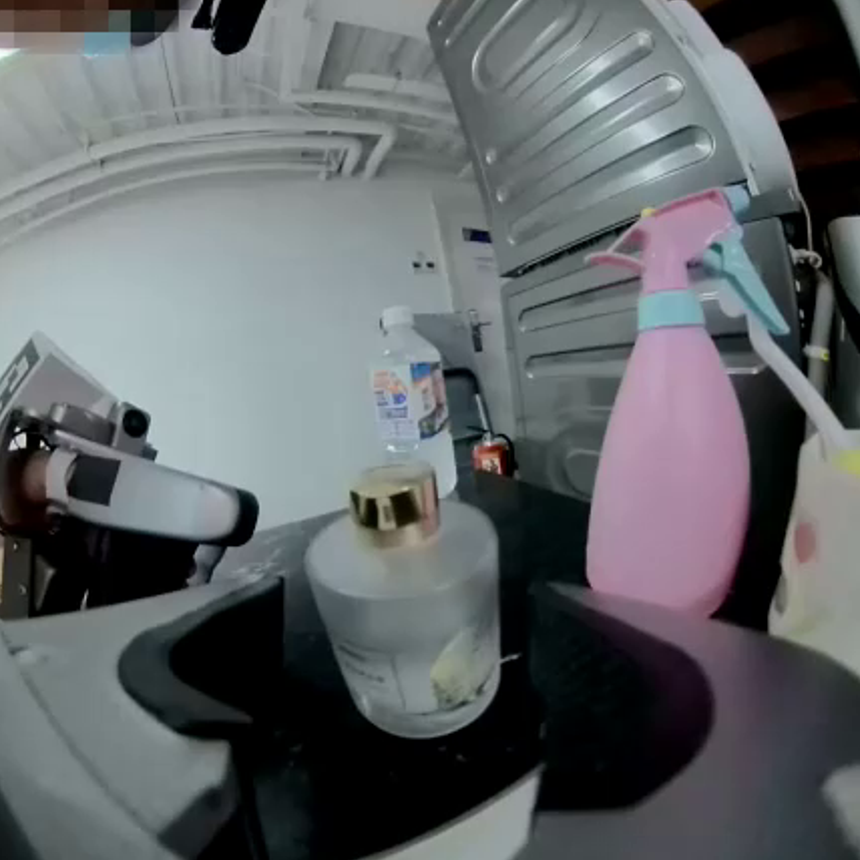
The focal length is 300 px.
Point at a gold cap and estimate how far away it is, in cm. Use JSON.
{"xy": [390, 499], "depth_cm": 8.9}
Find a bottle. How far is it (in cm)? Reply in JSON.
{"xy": [400, 571], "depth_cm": 8.5}
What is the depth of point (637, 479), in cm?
12.2
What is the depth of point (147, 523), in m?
0.093
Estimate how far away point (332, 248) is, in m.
1.804
